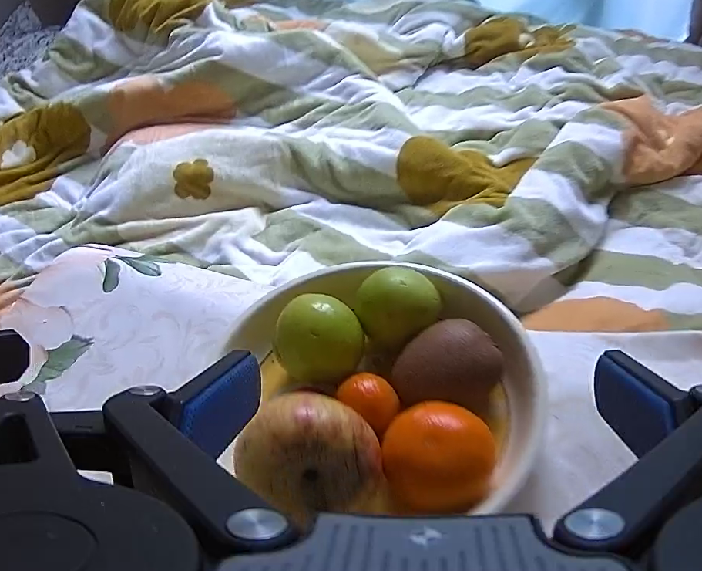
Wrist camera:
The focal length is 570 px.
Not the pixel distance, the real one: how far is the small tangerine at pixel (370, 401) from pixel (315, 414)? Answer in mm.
Roughly 49 mm
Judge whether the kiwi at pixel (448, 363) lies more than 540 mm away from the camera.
Nope
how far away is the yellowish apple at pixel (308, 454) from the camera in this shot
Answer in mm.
Roughly 251 mm
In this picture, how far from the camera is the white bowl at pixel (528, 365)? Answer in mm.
Roughly 304 mm
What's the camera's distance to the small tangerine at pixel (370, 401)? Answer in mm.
Roughly 300 mm
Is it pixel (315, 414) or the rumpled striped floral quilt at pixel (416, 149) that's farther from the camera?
The rumpled striped floral quilt at pixel (416, 149)
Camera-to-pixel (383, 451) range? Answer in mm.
Roughly 275 mm
